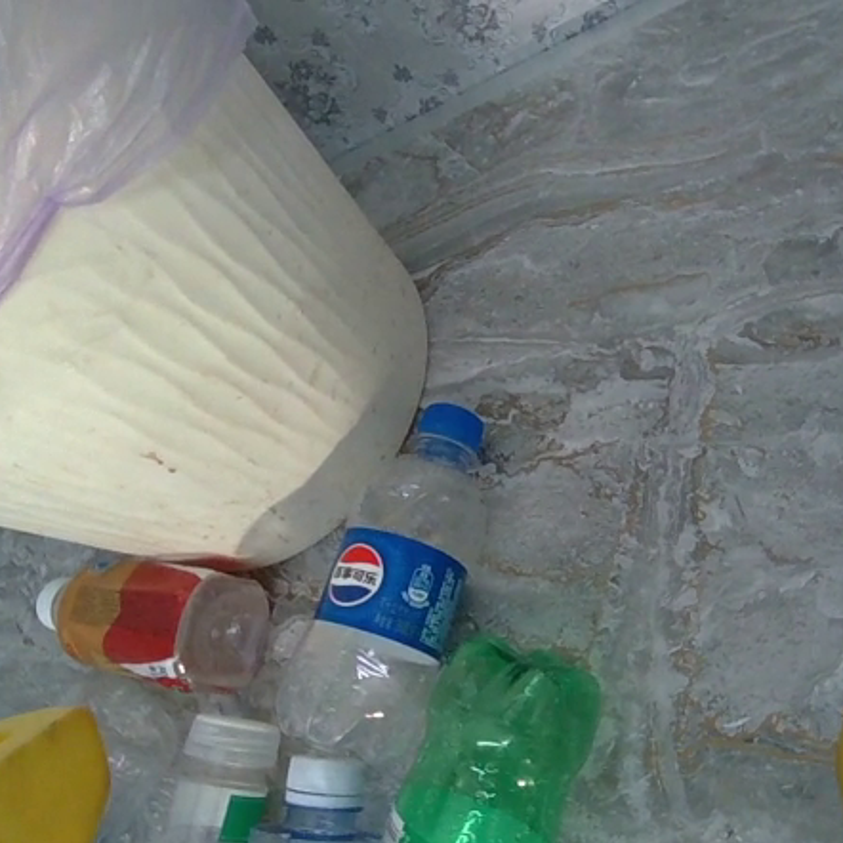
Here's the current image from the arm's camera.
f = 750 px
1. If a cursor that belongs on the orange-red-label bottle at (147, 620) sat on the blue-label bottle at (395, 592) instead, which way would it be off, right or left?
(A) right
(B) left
(A)
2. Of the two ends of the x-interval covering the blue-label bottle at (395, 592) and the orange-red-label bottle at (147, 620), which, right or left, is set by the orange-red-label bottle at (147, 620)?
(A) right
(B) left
(B)
